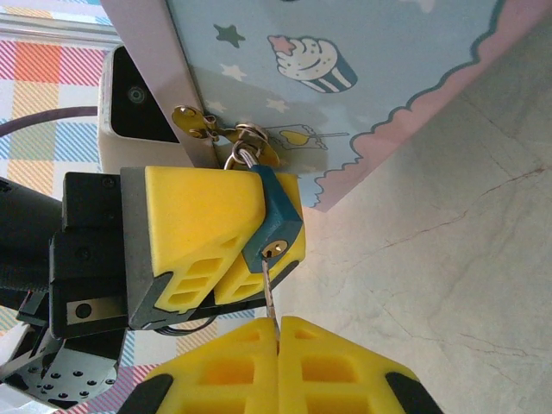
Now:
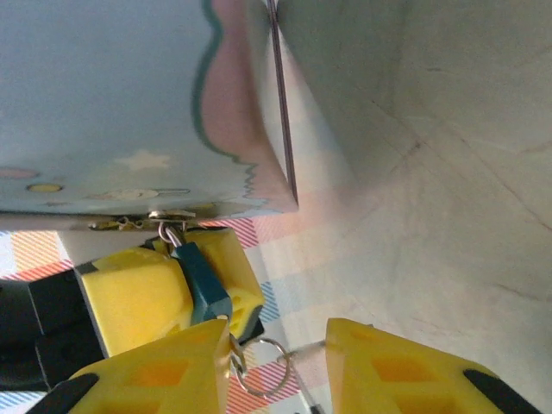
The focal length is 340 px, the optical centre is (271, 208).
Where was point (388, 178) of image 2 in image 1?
[481, 195]
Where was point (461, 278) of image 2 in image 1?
[548, 300]
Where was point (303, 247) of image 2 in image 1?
[322, 248]
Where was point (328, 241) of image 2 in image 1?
[364, 246]
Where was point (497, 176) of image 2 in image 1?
out of view
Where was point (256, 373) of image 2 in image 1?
hidden
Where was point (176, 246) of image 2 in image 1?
moved
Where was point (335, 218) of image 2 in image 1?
[384, 225]
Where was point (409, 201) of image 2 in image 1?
[502, 220]
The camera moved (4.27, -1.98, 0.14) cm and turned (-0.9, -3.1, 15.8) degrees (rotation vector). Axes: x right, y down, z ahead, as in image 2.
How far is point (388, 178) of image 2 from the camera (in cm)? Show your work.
Same point in image 1: (481, 195)
Lens distortion: small
With the camera's turn undone = (481, 195) rotated by (0.9, 3.1, -15.8) degrees = (495, 128)
Disparity in x = 495 - 388 = 107 px
Pixels from centre = 495 - 271 = 224 px
Depth = (focal length × move right - pixels from centre × move ahead) / disparity = (340 × 4.27 - 224 × 0.14) / 107 = (1451.8 - 31.36) / 107 = 1420.44 / 107 = 13.3 cm
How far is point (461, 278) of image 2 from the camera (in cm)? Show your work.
Same point in image 1: (548, 300)
Lens distortion: small
With the camera's turn undone = (548, 300) rotated by (0.9, 3.1, -15.8) degrees = (594, 214)
Disparity in x = 594 - 461 = 133 px
Pixels from centre = 594 - 271 = 323 px
Depth = (focal length × move right - pixels from centre × move ahead) / disparity = (340 × 4.27 - 323 × 0.14) / 133 = (1451.8 - 45.22) / 133 = 1406.58 / 133 = 10.6 cm
